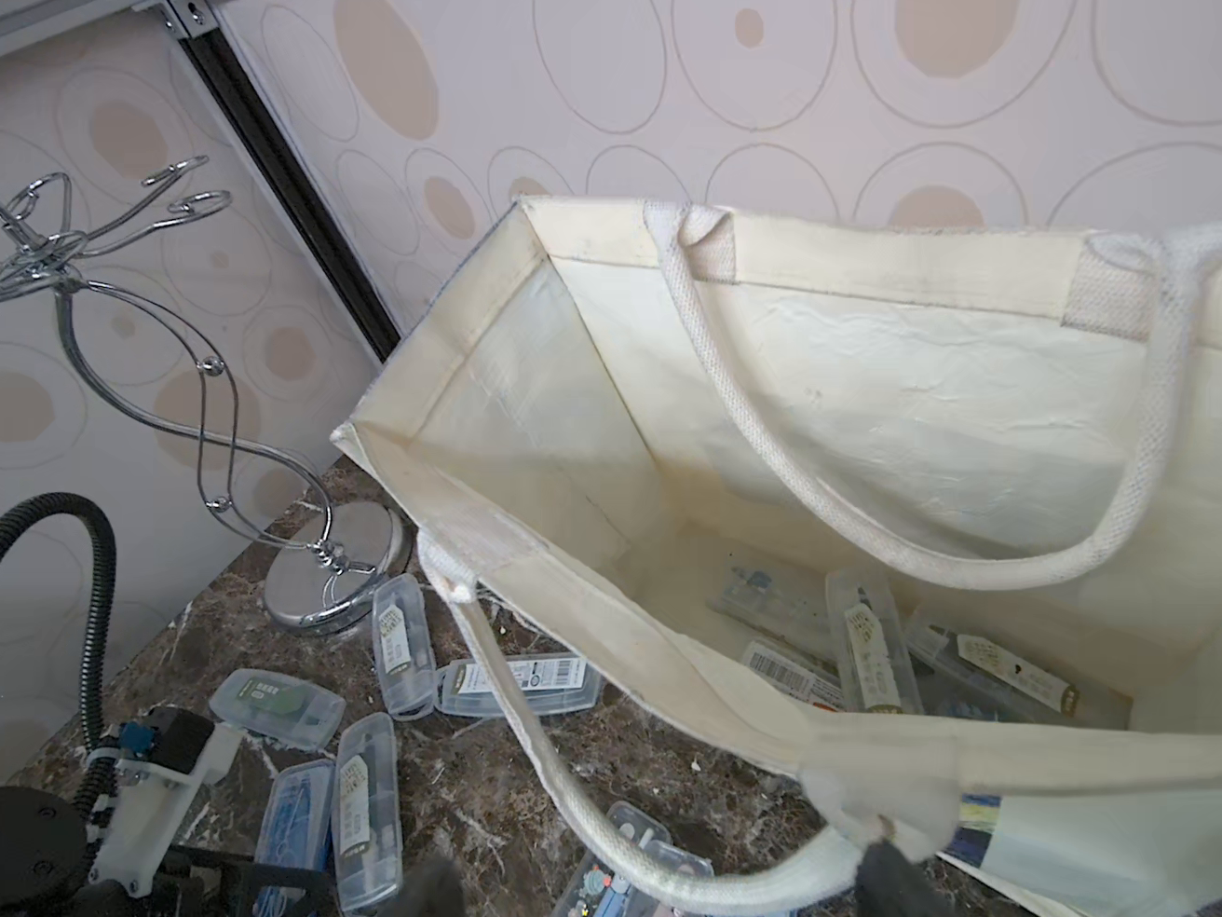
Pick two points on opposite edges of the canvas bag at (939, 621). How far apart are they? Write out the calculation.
True size ≈ 19.2 cm
Endpoints: (931, 853), (955, 231)
Apparent size = √((955 - 931)² + (853 - 231)²) = 622 px
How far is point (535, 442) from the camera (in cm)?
35.7
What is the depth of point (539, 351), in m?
0.344
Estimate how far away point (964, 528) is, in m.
0.331
